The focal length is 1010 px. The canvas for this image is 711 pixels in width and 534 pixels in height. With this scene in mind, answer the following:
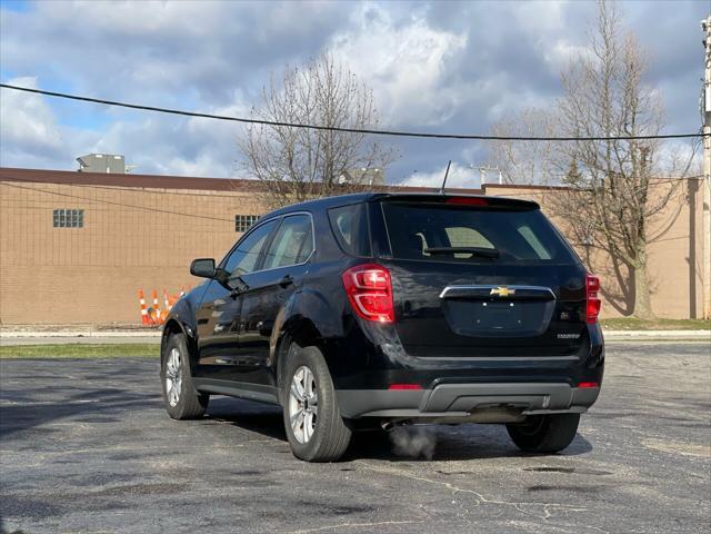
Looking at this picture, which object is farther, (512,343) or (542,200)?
(542,200)

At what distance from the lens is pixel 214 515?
5316 mm

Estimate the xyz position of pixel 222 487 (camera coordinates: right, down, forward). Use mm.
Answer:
(-796, 1323, 6047)

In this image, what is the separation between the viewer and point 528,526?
16.9 ft

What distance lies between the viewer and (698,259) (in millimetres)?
42094

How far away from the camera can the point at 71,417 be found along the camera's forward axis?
30.9 ft

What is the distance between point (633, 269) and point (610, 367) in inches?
976

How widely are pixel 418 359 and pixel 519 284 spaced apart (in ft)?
2.84

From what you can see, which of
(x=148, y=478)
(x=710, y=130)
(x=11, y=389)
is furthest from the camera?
(x=710, y=130)

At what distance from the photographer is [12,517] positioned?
528cm

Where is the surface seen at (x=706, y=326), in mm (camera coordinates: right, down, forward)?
(12775, 2166, 36750)

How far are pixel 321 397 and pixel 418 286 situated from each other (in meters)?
0.99

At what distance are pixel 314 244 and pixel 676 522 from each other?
3181mm

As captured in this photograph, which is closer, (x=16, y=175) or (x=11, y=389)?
(x=11, y=389)

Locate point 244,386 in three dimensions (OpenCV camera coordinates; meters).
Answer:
(-0.88, 0.95, 8.05)

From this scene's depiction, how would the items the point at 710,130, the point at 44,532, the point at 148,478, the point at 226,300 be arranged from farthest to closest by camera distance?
the point at 710,130, the point at 226,300, the point at 148,478, the point at 44,532

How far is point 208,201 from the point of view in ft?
134

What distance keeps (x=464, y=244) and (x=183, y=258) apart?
3456 centimetres

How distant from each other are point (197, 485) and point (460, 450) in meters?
2.39

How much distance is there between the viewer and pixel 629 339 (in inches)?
1167

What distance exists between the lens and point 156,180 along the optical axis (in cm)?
4175

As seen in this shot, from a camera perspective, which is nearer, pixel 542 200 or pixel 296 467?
pixel 296 467

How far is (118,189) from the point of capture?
39.7m
